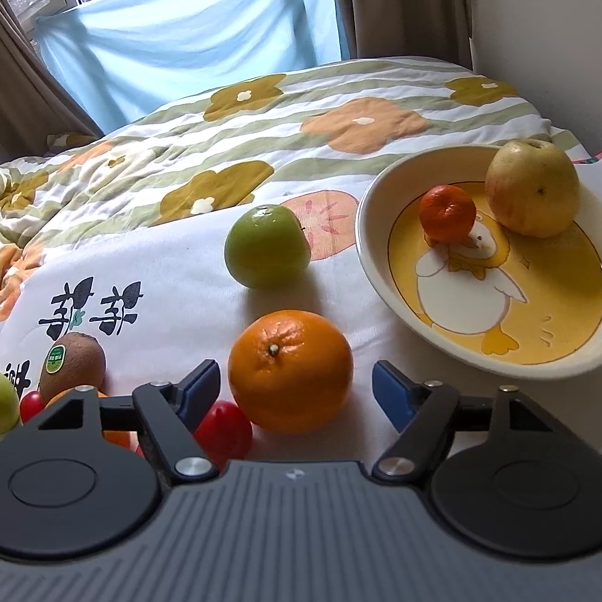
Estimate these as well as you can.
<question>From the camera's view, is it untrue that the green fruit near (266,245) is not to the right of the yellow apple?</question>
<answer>no</answer>
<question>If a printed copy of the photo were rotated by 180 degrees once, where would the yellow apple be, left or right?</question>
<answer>left</answer>
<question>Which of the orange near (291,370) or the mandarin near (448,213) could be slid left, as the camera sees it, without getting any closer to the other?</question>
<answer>the orange</answer>
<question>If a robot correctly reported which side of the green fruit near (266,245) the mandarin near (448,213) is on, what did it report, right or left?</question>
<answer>right</answer>
